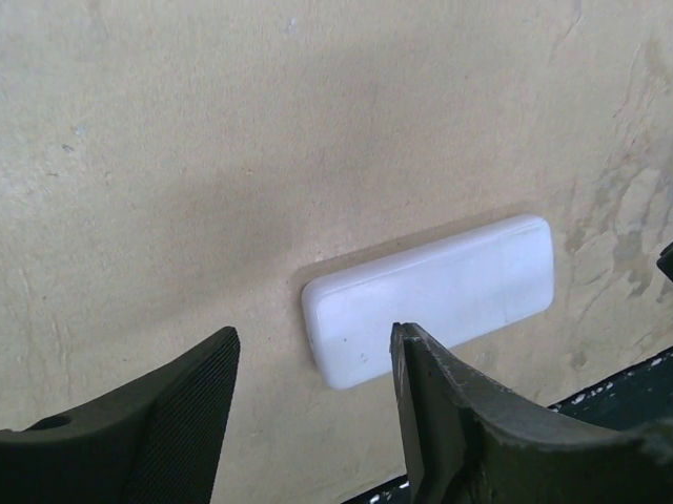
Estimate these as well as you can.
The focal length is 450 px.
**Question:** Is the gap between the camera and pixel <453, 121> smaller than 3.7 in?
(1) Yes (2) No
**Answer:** (2)

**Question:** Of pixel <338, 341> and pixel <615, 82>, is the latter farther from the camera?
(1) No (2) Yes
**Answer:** (2)

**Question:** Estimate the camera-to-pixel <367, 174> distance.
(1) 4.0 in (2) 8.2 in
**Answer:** (2)

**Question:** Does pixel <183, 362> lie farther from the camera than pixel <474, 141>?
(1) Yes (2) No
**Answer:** (2)

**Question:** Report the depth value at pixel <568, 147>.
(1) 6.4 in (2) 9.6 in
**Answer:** (2)

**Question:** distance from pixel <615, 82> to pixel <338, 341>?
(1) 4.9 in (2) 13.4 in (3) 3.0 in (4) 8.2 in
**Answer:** (4)

